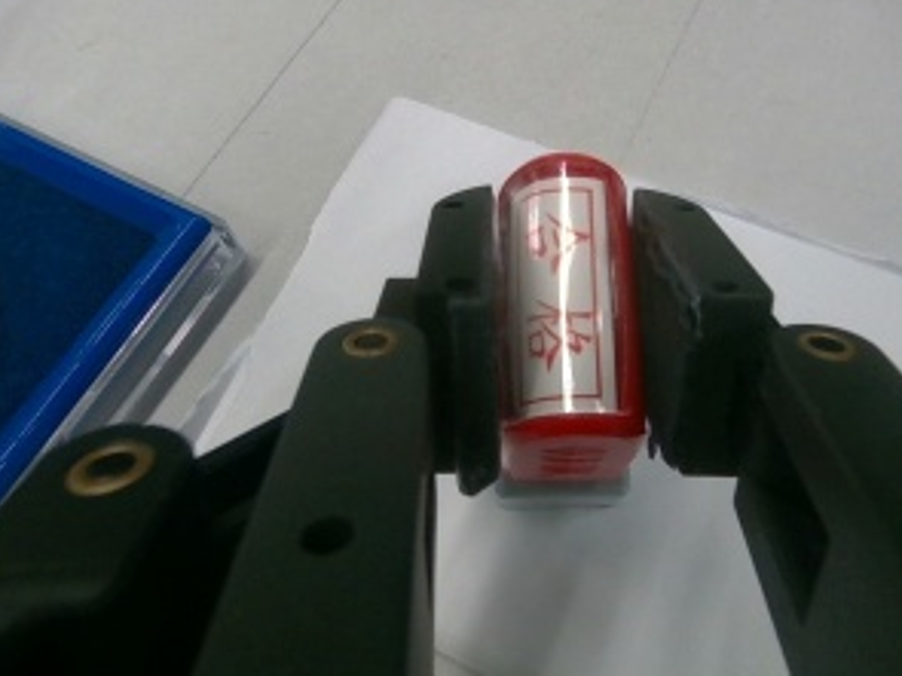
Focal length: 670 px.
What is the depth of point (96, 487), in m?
0.06
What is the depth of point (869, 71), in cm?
17.6
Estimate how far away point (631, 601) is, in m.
0.12
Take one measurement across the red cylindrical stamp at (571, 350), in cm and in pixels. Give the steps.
Real span ≈ 5.4 cm
Endpoints: (569, 154), (573, 481)
Apparent span = √((573 - 569)² + (481 - 154)²) = 327 px
